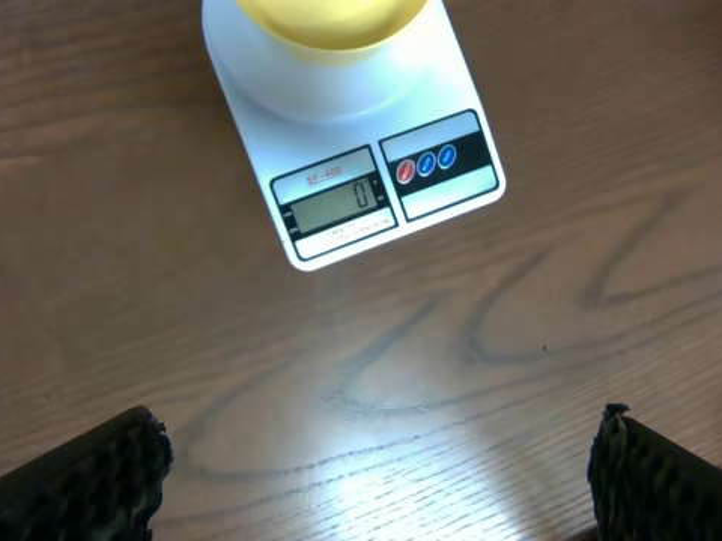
Please tell me the depth of the surface at (145, 157) as seen from the camera. Round it. Tell me briefly.
The surface at (145, 157) sits 32 centimetres from the camera.
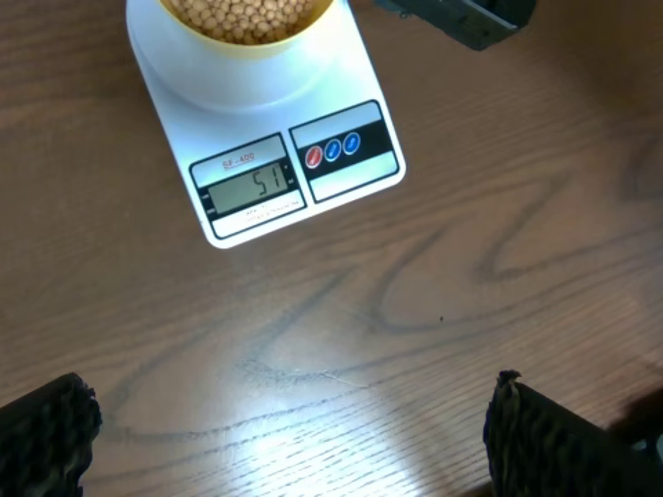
Please tell me the depth of the display @ (252, 185) as seen from the camera. Round it. Tell me briefly.
The display @ (252, 185) sits 31 centimetres from the camera.
